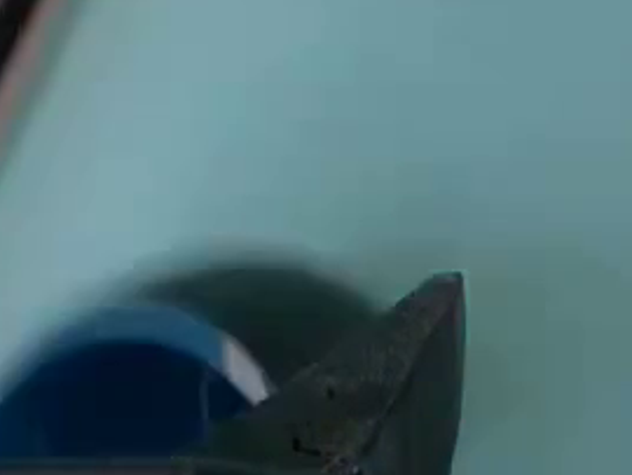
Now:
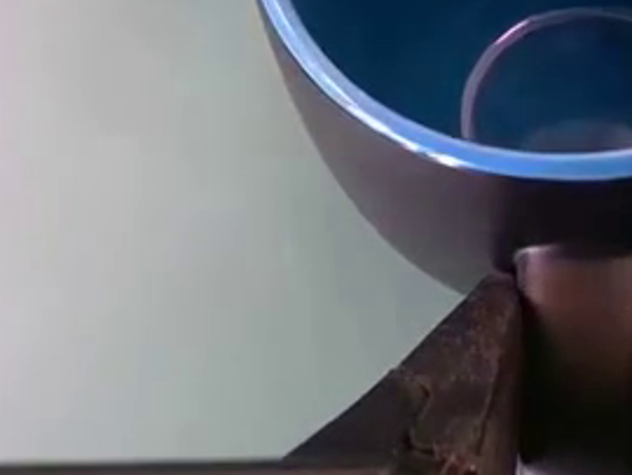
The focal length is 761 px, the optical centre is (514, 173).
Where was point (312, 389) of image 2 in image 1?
out of view
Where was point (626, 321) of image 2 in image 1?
moved
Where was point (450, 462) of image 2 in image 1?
on the gripper
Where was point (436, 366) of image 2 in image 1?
on the gripper
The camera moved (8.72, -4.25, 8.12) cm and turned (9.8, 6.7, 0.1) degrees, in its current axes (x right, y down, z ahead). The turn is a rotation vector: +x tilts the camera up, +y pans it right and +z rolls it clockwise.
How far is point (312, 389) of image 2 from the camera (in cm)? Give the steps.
In image 1: out of view, so can't triangulate
Depth: about 19.5 cm
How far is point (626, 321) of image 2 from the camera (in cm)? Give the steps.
In image 1: it moved, so can't triangulate
Depth: about 9.4 cm
